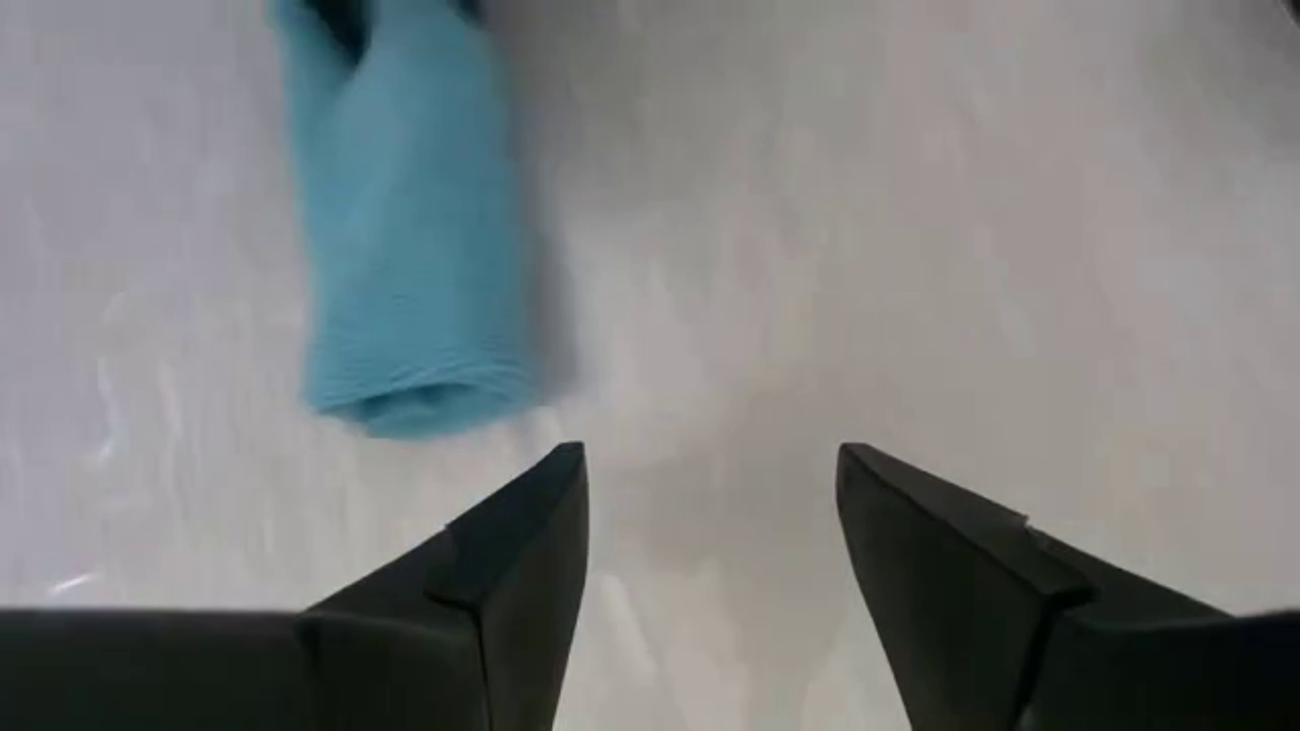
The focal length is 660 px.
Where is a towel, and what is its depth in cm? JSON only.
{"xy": [421, 368], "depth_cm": 16.9}
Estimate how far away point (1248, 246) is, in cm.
17.7
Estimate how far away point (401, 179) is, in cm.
17.6
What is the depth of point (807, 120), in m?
0.196
